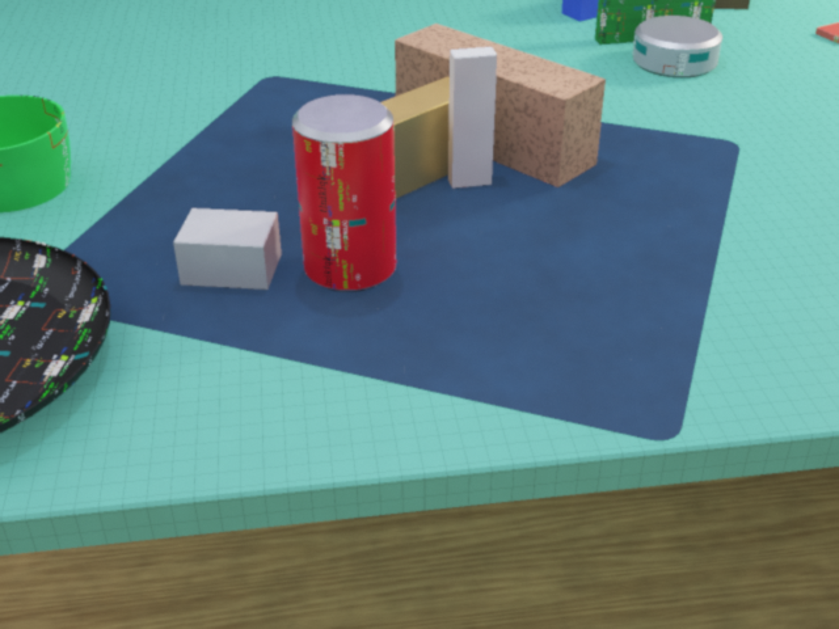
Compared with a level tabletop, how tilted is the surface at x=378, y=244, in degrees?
about 90 degrees
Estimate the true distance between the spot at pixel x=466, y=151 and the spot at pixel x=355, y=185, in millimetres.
about 179 mm
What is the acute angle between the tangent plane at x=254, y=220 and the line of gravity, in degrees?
about 90 degrees
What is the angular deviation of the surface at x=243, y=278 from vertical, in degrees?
about 0 degrees
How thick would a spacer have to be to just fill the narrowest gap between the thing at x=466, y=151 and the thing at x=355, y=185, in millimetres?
about 108 mm
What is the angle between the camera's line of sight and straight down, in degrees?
about 54 degrees
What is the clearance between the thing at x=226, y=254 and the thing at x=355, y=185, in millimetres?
about 21 mm
